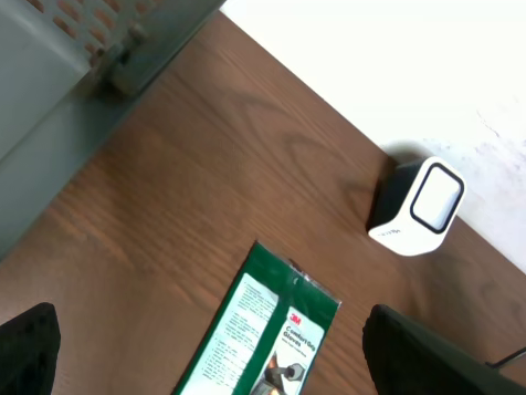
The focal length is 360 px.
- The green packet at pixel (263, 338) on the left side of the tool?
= Nope.
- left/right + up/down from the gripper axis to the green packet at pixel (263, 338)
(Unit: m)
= right 0.056, down 0.248
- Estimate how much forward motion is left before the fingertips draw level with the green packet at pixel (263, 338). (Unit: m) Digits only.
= 0.222
